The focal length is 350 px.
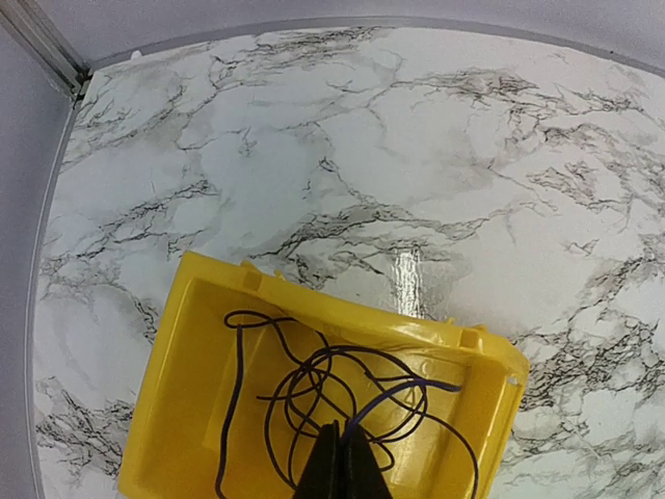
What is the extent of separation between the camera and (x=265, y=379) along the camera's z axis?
0.649 feet

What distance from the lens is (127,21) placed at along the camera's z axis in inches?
10.05

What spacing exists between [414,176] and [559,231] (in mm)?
114

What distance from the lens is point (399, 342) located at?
13.7 cm

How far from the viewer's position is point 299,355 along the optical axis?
0.201 m

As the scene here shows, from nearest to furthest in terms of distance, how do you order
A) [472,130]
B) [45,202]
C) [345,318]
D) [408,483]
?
[345,318], [408,483], [472,130], [45,202]

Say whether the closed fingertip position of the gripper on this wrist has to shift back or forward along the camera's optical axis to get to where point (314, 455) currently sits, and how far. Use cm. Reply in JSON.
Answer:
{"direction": "back", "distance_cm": 1.9}

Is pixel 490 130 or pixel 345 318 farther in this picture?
pixel 490 130

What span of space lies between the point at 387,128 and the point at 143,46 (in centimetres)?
28.0

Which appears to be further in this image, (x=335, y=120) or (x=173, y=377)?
(x=335, y=120)

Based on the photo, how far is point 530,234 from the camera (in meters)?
0.218

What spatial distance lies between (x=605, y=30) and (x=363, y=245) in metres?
0.370

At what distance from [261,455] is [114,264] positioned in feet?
0.554

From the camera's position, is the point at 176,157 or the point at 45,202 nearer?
the point at 176,157

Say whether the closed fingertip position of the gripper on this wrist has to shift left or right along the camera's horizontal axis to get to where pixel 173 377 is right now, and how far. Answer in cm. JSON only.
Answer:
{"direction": "left", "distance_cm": 7.3}

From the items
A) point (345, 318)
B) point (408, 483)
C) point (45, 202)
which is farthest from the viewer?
point (45, 202)

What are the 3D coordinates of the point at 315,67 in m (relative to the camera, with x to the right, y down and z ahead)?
(-0.019, -0.155, 0.259)

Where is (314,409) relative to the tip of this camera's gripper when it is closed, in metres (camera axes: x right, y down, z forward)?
(-0.015, 0.036, 0.099)

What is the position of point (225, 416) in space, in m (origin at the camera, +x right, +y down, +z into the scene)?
(-0.068, 0.097, 0.190)

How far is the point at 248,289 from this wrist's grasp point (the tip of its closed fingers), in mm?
70

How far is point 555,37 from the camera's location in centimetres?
27.0

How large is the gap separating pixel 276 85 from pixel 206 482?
278 millimetres

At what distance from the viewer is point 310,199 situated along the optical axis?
22.9cm

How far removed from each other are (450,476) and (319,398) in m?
0.089

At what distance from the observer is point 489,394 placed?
161mm

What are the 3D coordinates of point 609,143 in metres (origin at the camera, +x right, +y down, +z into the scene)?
(0.240, -0.100, 0.236)

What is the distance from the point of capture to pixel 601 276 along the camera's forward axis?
20.8 centimetres
